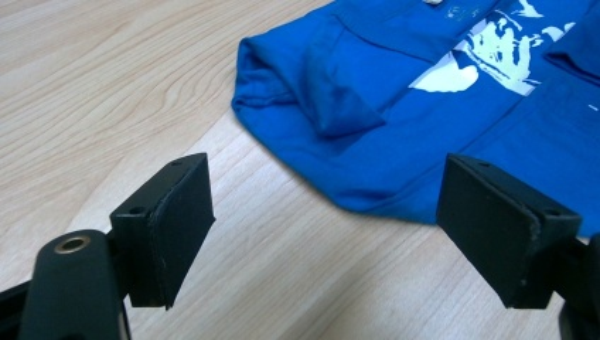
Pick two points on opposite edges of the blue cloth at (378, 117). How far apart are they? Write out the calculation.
Actual span ~ 17.1 cm
Opposite edges: (238, 117), (544, 117)
Apparent span = 544 - 238 = 306 px
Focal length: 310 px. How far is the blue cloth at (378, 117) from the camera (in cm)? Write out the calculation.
Depth = focal length * actual span / apparent span = 310 * 17.1 / 306 = 17.3 cm
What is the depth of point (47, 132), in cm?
16.1
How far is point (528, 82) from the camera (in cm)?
18.5
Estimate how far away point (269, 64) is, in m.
0.164
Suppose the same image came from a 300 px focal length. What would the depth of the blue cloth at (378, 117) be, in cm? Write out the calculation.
Depth = focal length * actual span / apparent span = 300 * 17.1 / 306 = 16.8 cm
